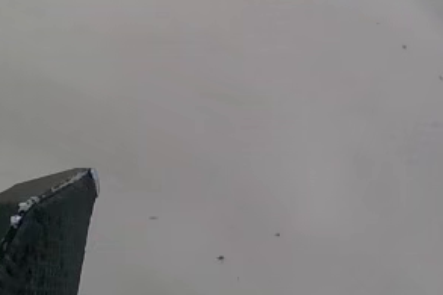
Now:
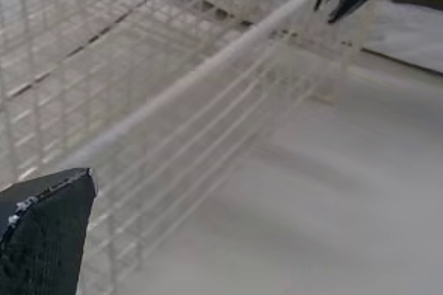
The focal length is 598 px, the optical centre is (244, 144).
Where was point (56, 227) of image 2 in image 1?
on the gripper
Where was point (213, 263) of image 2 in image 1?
out of view
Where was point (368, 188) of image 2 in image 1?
out of view
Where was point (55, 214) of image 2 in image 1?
on the gripper
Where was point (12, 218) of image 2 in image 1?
on the gripper
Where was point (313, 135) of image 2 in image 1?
out of view
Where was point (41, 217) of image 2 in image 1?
on the gripper
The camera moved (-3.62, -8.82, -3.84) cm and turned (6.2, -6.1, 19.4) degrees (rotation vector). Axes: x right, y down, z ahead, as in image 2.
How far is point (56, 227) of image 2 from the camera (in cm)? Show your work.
Same point in image 1: it moves with the camera, so can't triangulate
Estimated depth ≈ 8.1 cm
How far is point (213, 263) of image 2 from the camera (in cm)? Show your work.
Same point in image 1: out of view, so can't triangulate
Estimated depth ≈ 25.7 cm
